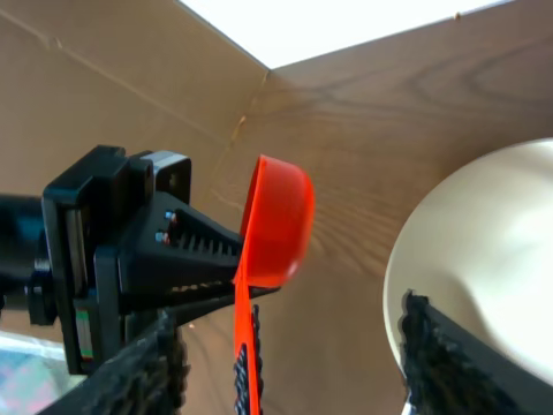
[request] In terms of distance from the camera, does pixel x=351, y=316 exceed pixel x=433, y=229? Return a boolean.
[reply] true
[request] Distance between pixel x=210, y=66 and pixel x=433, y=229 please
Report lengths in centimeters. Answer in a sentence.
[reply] In the real scene, pixel x=210, y=66 and pixel x=433, y=229 are separated by 74.4 cm, point to point.
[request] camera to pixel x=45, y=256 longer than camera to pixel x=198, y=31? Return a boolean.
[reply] false
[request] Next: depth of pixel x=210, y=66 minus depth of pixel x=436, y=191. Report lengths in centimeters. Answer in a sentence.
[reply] The additional distance from the camera to pixel x=210, y=66, beyond pixel x=436, y=191, is 61.2 cm.
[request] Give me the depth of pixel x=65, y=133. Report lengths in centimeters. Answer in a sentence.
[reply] Pixel x=65, y=133 lies at roughly 76.6 cm from the camera.
